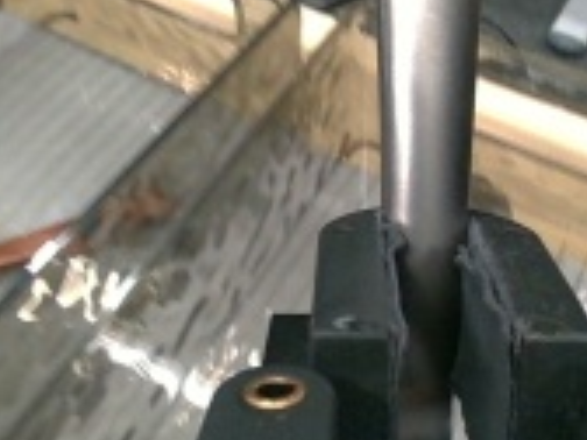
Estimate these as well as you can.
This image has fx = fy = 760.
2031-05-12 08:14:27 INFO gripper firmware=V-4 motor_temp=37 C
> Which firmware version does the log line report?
The log line reports firmware version V-4.
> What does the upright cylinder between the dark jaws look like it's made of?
It looks like it's made of smooth grey metal.
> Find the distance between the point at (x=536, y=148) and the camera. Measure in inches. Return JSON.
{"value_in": 11.1}
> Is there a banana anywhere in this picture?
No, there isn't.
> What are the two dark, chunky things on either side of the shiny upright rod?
They look like the jaws of a gripper.
